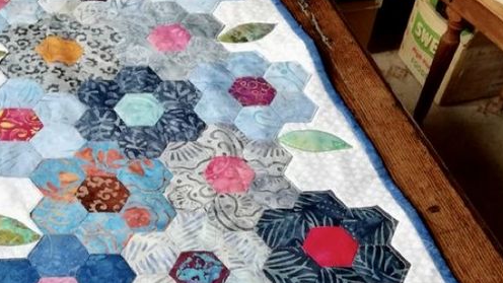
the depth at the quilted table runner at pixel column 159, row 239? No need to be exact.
1.36 m

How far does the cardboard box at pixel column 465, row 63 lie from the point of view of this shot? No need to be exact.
2.42 m

